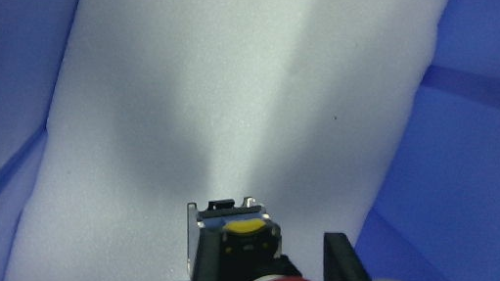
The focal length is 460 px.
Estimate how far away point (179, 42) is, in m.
0.209
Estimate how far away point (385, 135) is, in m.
0.239
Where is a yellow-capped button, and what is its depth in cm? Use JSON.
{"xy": [242, 227], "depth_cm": 16.3}
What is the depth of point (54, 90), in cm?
20.1
